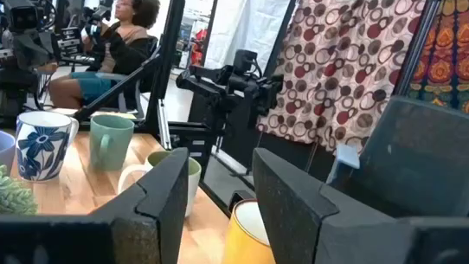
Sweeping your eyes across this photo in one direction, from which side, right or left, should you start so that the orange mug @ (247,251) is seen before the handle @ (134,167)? right
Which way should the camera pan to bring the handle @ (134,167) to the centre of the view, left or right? left
